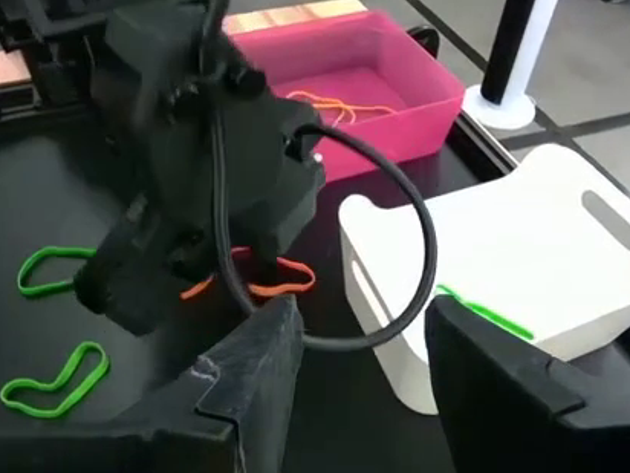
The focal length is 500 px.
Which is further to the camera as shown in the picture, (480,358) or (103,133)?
(103,133)

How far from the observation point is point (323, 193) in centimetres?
45.2

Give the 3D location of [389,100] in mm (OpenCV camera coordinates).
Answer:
(82, -150, 546)

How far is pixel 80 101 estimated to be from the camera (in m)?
0.514

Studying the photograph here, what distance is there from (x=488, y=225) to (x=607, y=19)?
2.794 m

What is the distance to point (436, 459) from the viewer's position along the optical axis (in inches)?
11.81

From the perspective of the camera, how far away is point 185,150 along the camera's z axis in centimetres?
18.6

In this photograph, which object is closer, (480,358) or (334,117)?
(480,358)

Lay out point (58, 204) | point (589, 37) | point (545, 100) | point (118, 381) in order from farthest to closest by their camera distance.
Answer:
point (589, 37) > point (545, 100) > point (58, 204) > point (118, 381)

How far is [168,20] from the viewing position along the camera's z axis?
17.7cm

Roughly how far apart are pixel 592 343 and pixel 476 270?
95mm

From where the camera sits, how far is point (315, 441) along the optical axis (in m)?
0.307

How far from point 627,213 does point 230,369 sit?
1.157ft

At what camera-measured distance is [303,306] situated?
0.372 m

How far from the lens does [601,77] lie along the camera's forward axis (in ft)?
7.075

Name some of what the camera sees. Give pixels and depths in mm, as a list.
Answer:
- pink basket (370, 77): 575 mm

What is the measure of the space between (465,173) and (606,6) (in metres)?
2.858

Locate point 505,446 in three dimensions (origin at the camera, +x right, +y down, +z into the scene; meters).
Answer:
(0.028, 0.031, 0.072)
